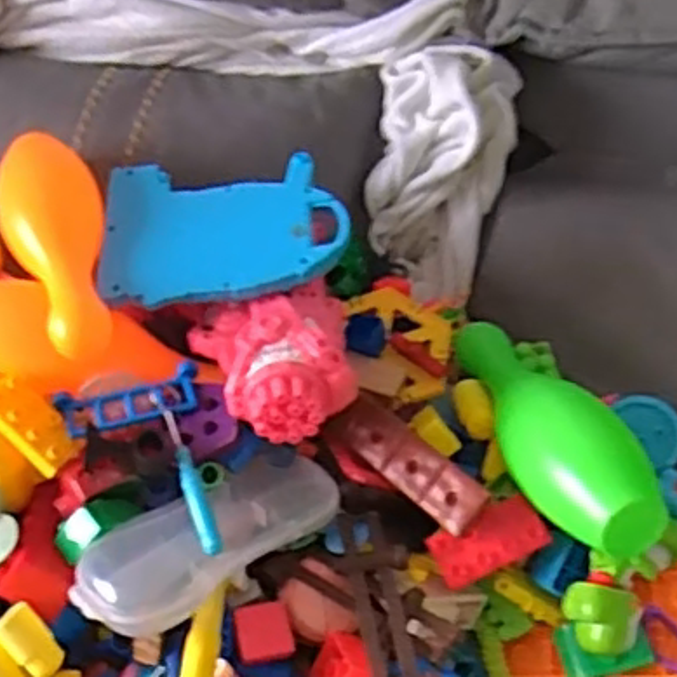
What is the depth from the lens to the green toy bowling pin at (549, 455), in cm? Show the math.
Edges: (454, 338), (657, 543)
Physical span across the line of sight ≈ 17.2 cm
Apparent span = sqrt((657 - 454)^2 + (543 - 338)^2) = 289 px
Focal length ≈ 970 px
Depth = focal length * physical span / apparent span = 970 * 17.2 / 289 = 57.7 cm
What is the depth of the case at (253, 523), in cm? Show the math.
Edges: (86, 617), (317, 463)
Physical span across the line of sight ≈ 15.9 cm
Apparent span = sqrt((317 - 86)^2 + (617 - 463)^2) = 278 px
Depth = focal length * physical span / apparent span = 970 * 15.9 / 278 = 55.5 cm
